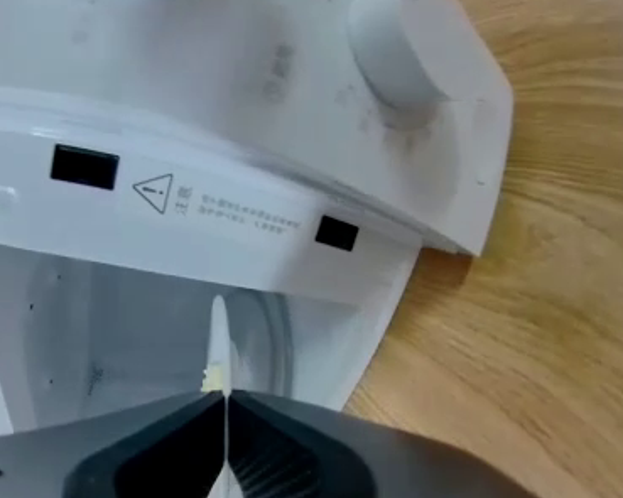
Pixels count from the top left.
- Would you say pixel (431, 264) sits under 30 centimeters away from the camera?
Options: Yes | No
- Yes
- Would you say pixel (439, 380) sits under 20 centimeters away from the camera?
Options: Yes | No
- Yes
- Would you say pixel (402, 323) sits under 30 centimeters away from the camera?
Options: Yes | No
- Yes
